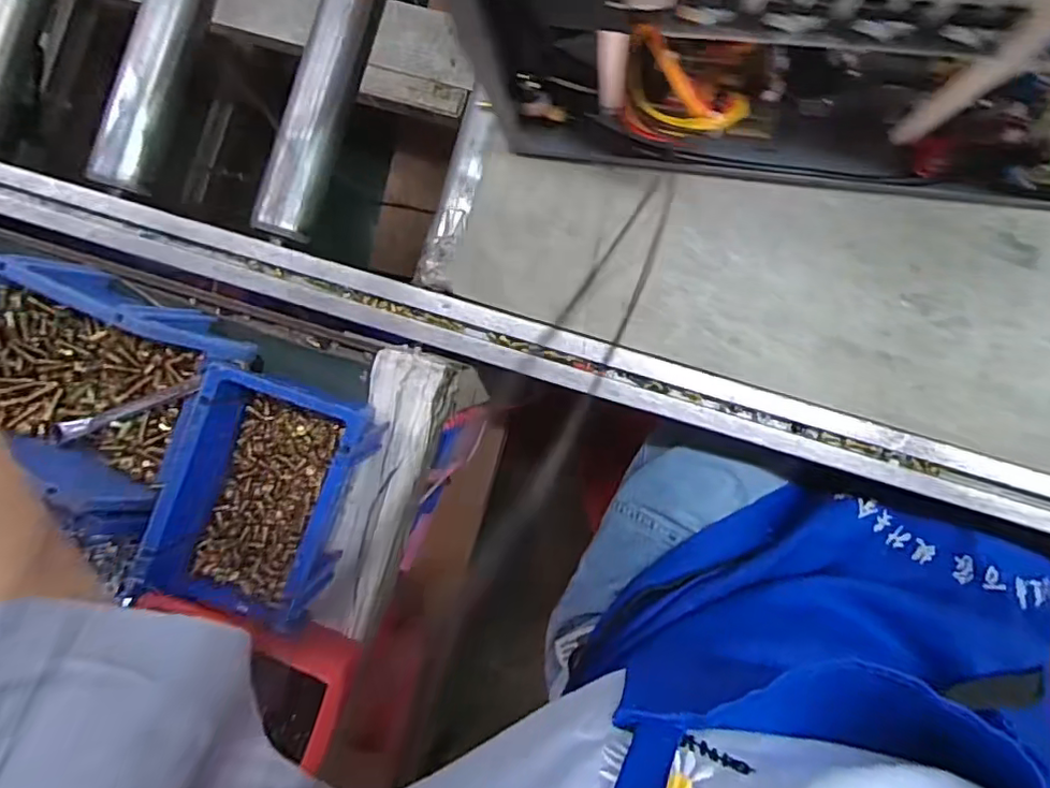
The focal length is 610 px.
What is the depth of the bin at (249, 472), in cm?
40.0
